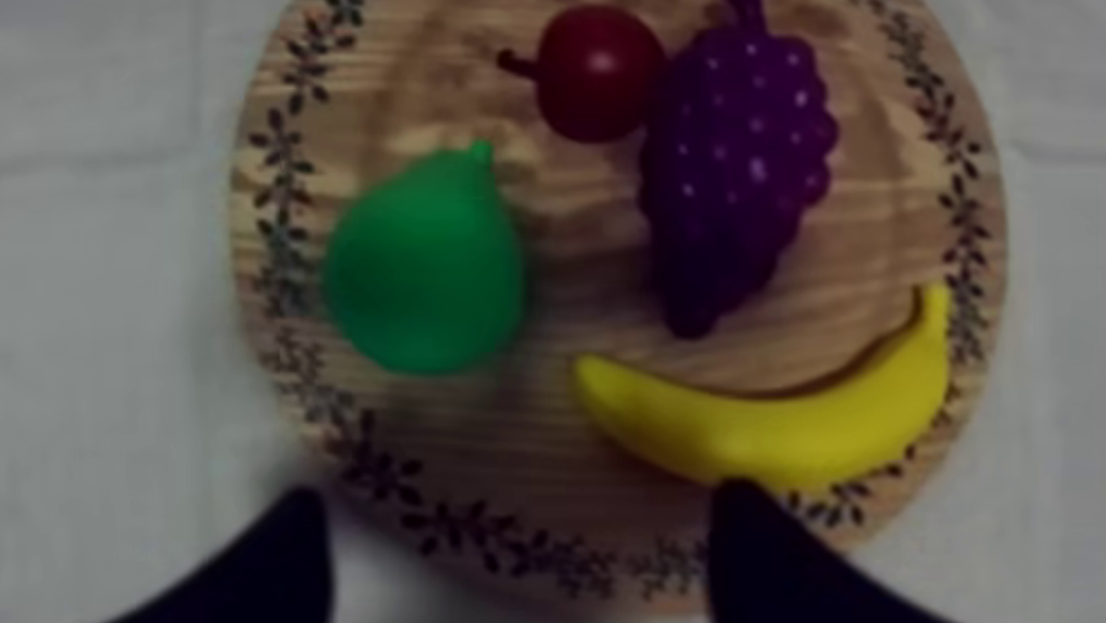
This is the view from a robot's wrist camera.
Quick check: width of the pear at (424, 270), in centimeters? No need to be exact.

~6 cm

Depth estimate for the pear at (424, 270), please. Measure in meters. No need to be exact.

~0.25 m

